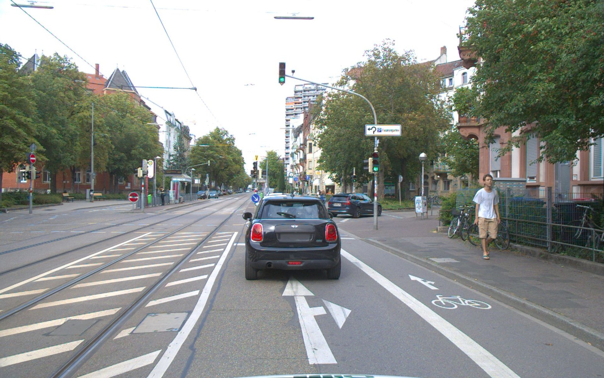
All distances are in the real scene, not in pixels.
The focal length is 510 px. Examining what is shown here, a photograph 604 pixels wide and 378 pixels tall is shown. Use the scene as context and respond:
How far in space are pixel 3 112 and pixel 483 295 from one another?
41560 mm

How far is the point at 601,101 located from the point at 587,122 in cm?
147

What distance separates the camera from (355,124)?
40.3m

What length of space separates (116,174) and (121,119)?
7.24 meters

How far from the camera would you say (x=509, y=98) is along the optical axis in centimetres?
889

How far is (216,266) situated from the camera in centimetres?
1060

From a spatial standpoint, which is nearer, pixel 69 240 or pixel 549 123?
pixel 549 123

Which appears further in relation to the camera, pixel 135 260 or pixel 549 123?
pixel 135 260

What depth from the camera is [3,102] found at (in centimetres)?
4001

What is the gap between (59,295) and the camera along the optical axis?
7713mm

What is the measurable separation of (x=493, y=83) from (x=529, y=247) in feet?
13.6

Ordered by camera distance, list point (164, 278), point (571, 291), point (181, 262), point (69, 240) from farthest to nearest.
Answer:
point (69, 240) > point (181, 262) > point (164, 278) > point (571, 291)

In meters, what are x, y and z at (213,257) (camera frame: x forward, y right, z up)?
(11.90, -2.18, -1.60)

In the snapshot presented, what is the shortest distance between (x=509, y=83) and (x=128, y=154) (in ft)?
222

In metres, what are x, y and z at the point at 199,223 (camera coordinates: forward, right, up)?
(24.45, -5.18, -1.72)

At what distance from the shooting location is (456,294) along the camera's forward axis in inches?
308

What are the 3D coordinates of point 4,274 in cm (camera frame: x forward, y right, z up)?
(949, -566, -158)

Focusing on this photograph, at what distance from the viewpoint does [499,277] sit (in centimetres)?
872

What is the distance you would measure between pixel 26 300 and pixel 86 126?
5524 centimetres

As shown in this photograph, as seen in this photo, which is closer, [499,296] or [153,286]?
[499,296]

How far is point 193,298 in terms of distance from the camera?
24.2ft

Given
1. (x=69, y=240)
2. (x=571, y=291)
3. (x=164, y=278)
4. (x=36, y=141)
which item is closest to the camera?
(x=571, y=291)

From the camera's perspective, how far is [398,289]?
8170 millimetres
